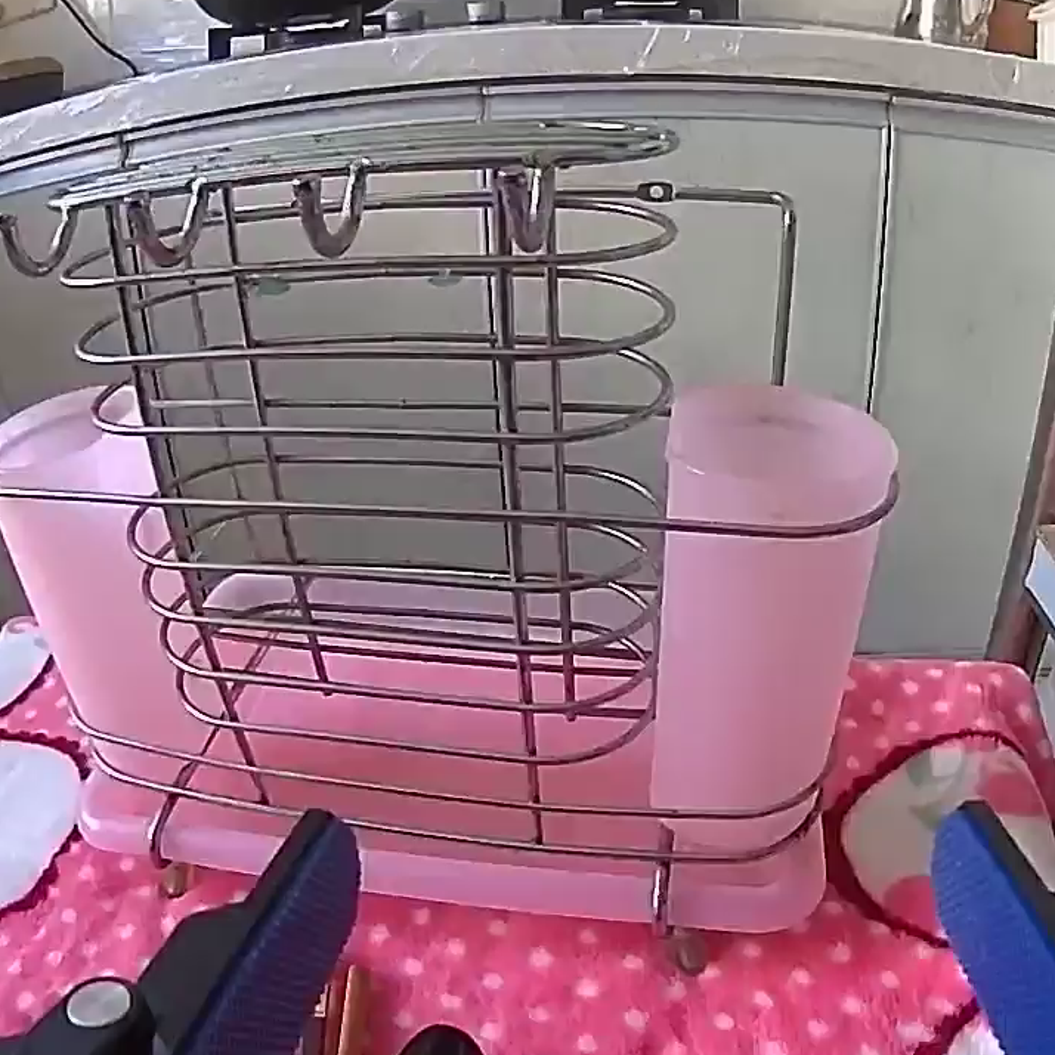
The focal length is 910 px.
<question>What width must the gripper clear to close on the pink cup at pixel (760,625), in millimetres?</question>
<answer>Around 50 mm across.</answer>
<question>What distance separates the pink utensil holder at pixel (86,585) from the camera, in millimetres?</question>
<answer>It's about 240 mm away.</answer>
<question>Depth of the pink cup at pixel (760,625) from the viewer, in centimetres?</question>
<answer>Approximately 22.1 cm.</answer>
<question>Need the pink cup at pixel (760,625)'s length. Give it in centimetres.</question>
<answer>Approximately 13.3 cm.</answer>
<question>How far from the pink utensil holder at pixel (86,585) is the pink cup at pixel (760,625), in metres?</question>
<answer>Approximately 0.200 m.</answer>
